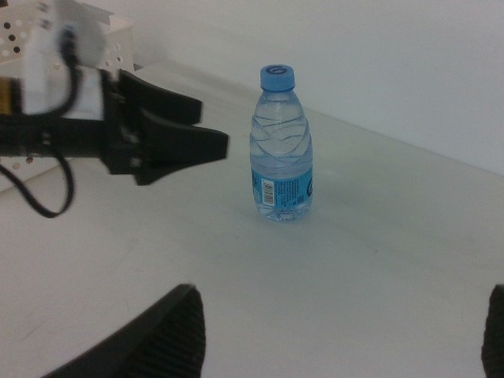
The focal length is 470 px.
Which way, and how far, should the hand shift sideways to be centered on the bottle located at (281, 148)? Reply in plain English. The lateral move that lines the hand up with the bottle located at (281, 148) is 47 mm to the left.
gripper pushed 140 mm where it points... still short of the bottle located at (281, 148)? Yes
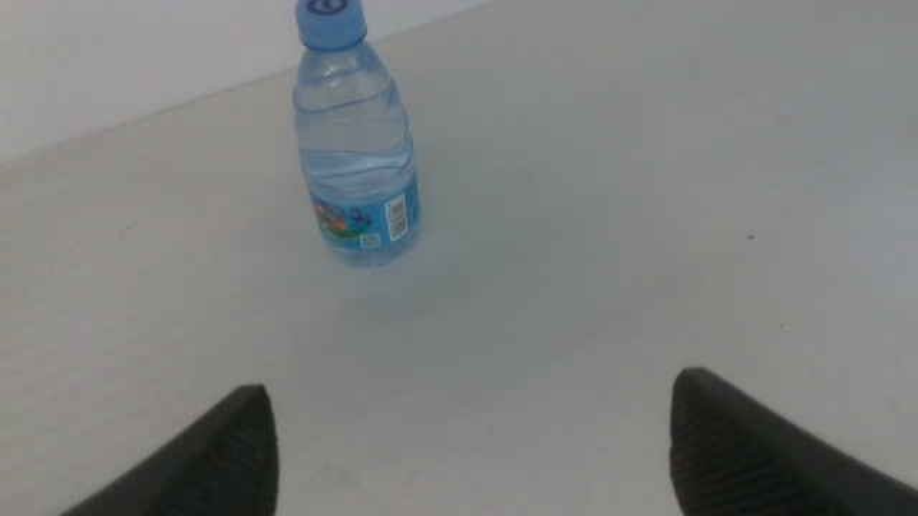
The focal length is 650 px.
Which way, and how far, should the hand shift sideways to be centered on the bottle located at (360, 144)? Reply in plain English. The lateral move that lines the hand up with the bottle located at (360, 144) is 54 mm to the left.
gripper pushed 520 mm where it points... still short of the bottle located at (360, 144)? No
